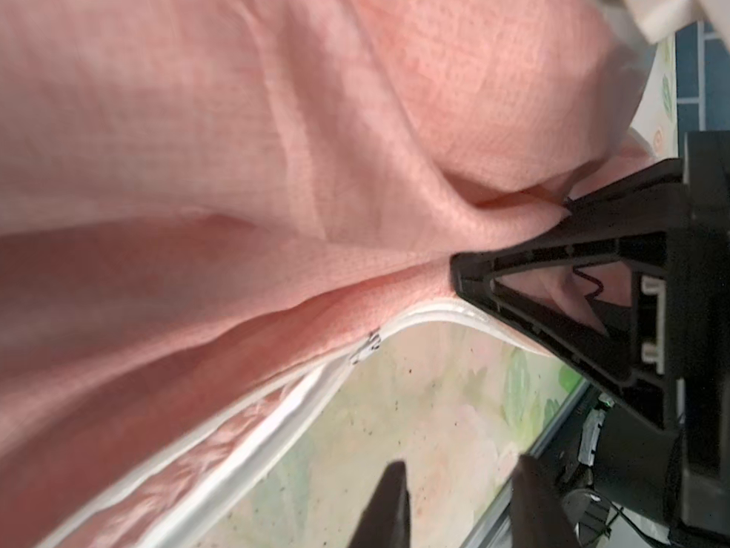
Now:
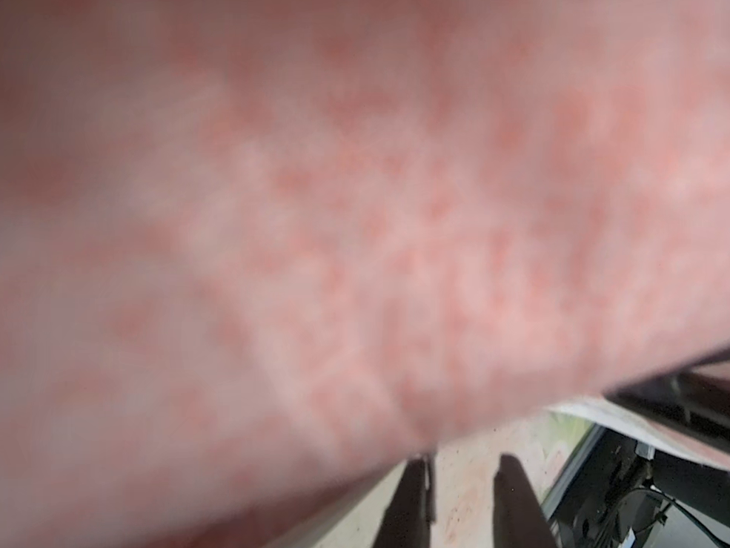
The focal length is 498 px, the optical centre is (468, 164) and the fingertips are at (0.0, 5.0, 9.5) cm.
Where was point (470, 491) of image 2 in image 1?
[435, 473]
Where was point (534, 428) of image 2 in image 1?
[488, 428]
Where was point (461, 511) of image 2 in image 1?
[428, 490]
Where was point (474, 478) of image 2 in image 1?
[437, 462]
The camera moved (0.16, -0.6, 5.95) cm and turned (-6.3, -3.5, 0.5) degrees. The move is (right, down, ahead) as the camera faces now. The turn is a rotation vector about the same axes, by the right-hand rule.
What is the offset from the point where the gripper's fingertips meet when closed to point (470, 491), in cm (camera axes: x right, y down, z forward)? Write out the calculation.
In image 1: (435, 473)
Lens distortion: small
With the camera's turn undone = (435, 473) rotated by (6.3, 3.5, -0.5) degrees = (469, 401)
Shift in y = 401 - 491 = -90 px
Pixels from centre = 401 - 164 = 237 px
Depth = (focal length * move down - pixels from centre * move ahead) / shift = (498 * (-0.6) - 237 * 5.95) / (-90) = (-298.8 - 1410.15) / (-90) = -1708.95 / (-90) = 19.0 cm
Right of the camera: about 0.1 cm
Down from the camera: about 11.7 cm
From the fingertips = (right, down, depth) - fingertips = (0.1, 11.7, 19.0) - (0.0, 5.0, 9.5) = (0.1, 6.7, 9.5) cm
Between the fingers? no
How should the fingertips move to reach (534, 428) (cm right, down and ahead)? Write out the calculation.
In image 1: (488, 428)
Lens distortion: small
With the camera's turn undone = (488, 428) rotated by (6.3, 3.5, -0.5) degrees = (519, 362)
Shift in y = 362 - 428 = -66 px
Pixels from centre = 362 - 164 = 198 px
Depth = (focal length * move down - pixels from centre * move ahead) / shift = (498 * (-0.6) - 198 * 5.95) / (-66) = (-298.8 - 1178.1) / (-66) = -1476.9 / (-66) = 22.4 cm
Right of the camera: about 3.0 cm
Down from the camera: about 11.1 cm
From the fingertips = (right, down, depth) - fingertips = (3.0, 11.1, 22.4) - (0.0, 5.0, 9.5) = (3.0, 6.1, 12.9) cm
Between the fingers? no
